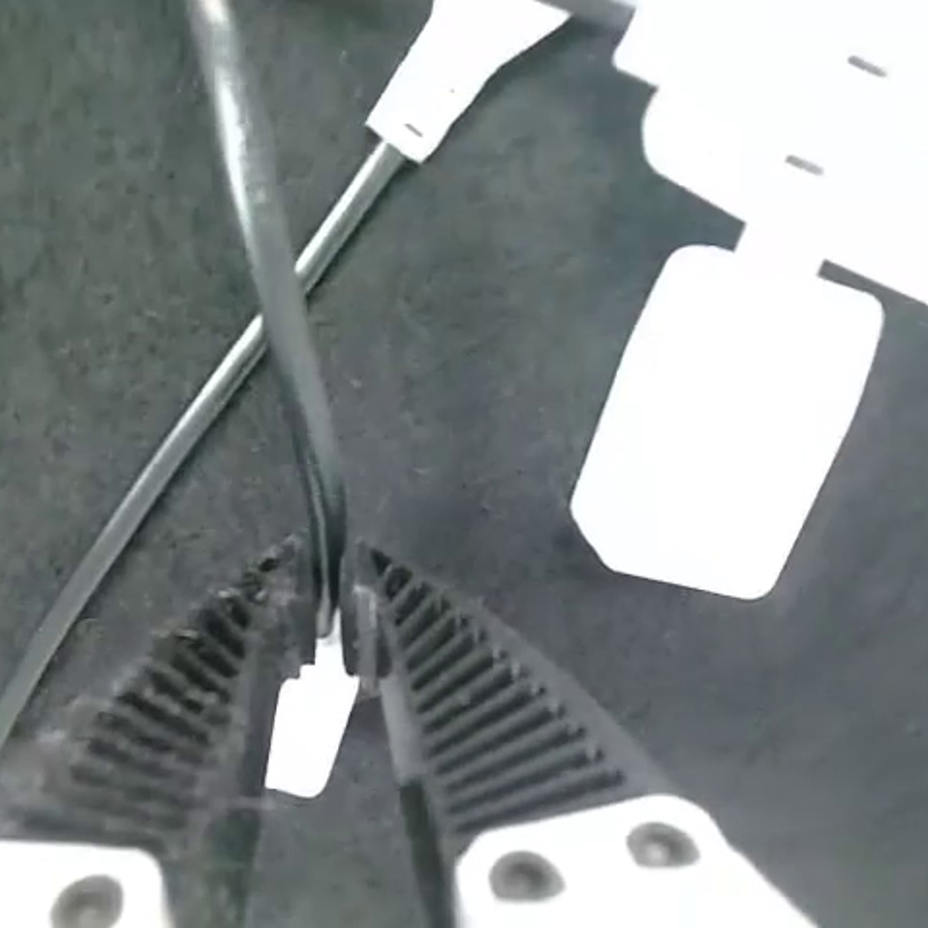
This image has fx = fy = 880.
To place the small white plug at the rounded block at pixel (729, 445), the robot would have to move it horizontally to the right in the image.
Toward the small white plug, the rounded block at pixel (729, 445) must move in the image in this vertical direction: down.
